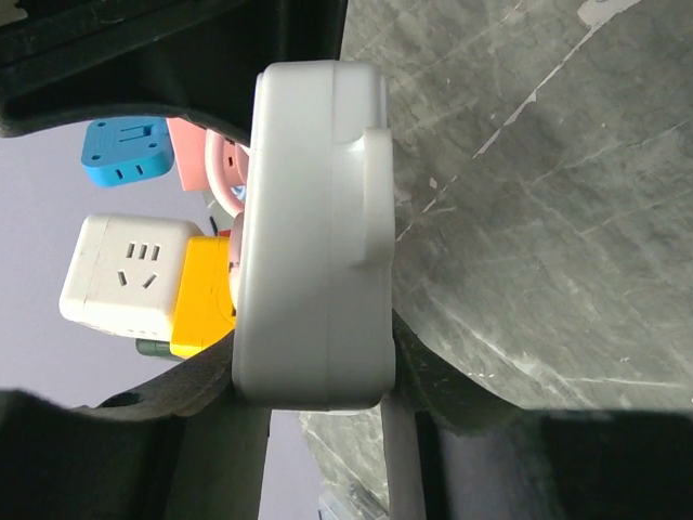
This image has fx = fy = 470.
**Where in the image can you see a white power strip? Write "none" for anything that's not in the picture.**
313,228

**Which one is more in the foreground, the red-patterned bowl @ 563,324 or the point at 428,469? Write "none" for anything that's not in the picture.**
none

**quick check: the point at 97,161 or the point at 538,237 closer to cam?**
The point at 538,237

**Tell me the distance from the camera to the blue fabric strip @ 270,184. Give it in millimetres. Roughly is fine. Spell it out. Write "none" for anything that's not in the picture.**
none

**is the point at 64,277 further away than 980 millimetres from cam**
No

